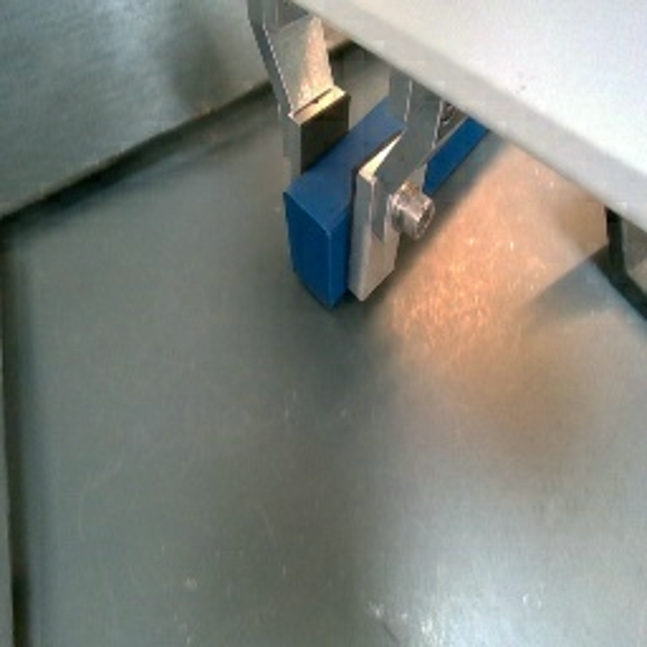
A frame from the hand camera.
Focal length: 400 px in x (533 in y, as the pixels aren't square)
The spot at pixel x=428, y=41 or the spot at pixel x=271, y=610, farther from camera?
The spot at pixel x=271, y=610
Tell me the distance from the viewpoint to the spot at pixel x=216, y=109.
0.192 meters
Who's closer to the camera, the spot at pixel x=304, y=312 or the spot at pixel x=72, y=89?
The spot at pixel x=304, y=312
